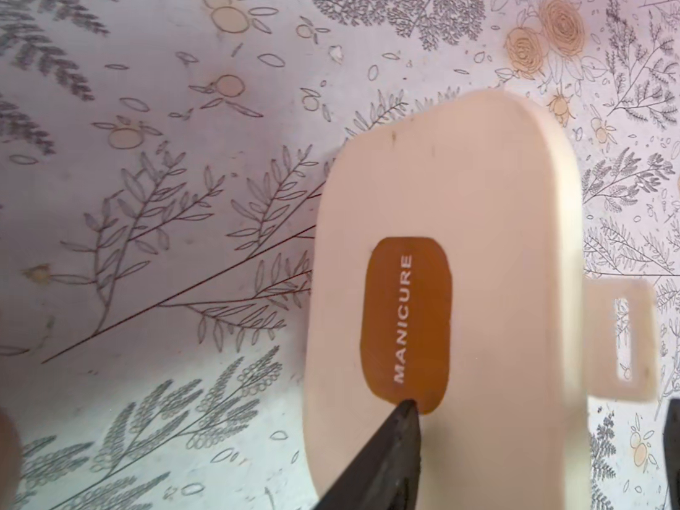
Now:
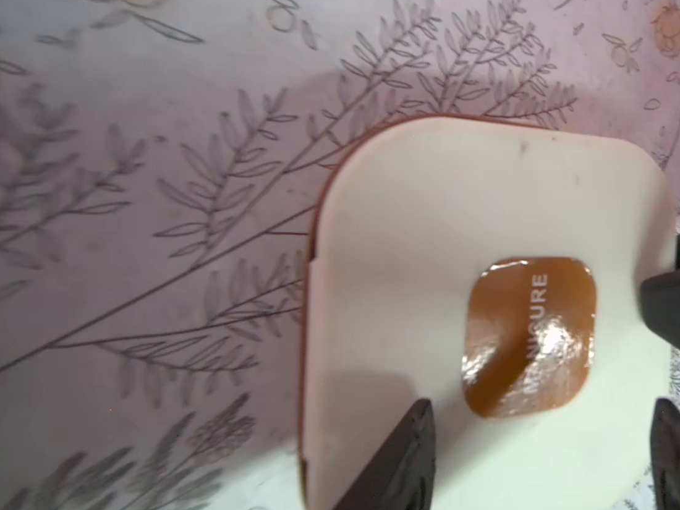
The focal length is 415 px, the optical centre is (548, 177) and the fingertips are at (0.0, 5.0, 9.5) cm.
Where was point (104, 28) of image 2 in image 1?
[207, 108]
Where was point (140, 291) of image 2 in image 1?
[215, 271]
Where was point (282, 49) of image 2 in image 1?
[310, 121]
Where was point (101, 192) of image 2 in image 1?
[197, 207]
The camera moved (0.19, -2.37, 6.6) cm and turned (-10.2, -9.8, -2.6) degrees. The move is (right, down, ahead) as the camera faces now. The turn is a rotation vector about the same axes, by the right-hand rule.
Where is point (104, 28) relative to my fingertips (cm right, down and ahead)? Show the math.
In image 1: (207, 108)
Lens distortion: small
Without the rotation = (207, 108) rotated by (10.2, 9.8, 2.6) degrees = (305, 28)
Shift in x = 305 - 104 = 201 px
Pixels from centre = 305 - 548 = -243 px
Depth = (focal length · move right - pixels from centre · move ahead) / shift = (415 · 0.19 - (-243) · 6.6) / 201 = (78.85 - (-1603.8)) / 201 = 1682.65 / 201 = 8.4 cm
Right of the camera ≈ -8.9 cm
Down from the camera ≈ -2.8 cm
Offset = (right, down, depth) - fingertips = (-8.9, -2.8, 8.4) - (0.0, 5.0, 9.5) = (-8.9, -7.8, -1.1) cm
Between the fingers? no
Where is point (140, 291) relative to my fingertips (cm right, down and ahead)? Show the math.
In image 1: (215, 271)
Lens distortion: small
Without the rotation = (215, 271) rotated by (10.2, 9.8, 2.6) degrees = (322, 178)
Shift in x = 322 - 140 = 182 px
Pixels from centre = 322 - 548 = -226 px
Depth = (focal length · move right - pixels from centre · move ahead) / shift = (415 · 0.19 - (-226) · 6.6) / 182 = (78.85 - (-1491.6)) / 182 = 1570.45 / 182 = 8.6 cm
Right of the camera ≈ -8.5 cm
Down from the camera ≈ 2.2 cm
Offset = (right, down, depth) - fingertips = (-8.5, 2.2, 8.6) - (0.0, 5.0, 9.5) = (-8.5, -2.8, -0.9) cm
Between the fingers? no
